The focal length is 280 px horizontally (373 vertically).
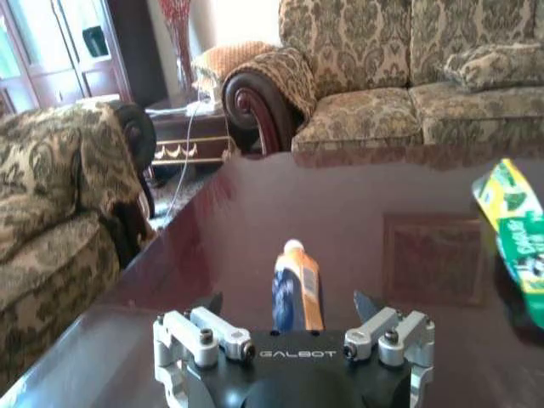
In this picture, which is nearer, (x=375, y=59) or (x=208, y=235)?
(x=208, y=235)

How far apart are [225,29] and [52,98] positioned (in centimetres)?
158.1

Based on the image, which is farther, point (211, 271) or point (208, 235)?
point (208, 235)

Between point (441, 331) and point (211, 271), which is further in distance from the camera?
point (211, 271)

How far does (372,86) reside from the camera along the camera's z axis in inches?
62.82

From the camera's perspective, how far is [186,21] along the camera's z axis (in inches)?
80.58

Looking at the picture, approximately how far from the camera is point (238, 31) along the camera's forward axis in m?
2.109

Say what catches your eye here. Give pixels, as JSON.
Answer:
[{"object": "bottle", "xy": [297, 293]}]

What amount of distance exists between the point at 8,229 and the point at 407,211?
101.2cm

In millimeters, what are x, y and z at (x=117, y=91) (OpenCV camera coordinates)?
(-1210, -660, 2093)

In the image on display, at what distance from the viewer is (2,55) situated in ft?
7.798

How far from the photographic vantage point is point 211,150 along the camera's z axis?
1.534 m

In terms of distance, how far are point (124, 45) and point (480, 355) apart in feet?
7.861

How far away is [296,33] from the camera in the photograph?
5.489ft

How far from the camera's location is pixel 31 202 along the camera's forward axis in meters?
0.827

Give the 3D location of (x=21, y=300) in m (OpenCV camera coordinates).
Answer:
(-0.609, 0.169, 0.652)

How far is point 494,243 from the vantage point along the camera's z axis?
424 mm

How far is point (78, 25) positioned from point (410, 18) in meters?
2.304
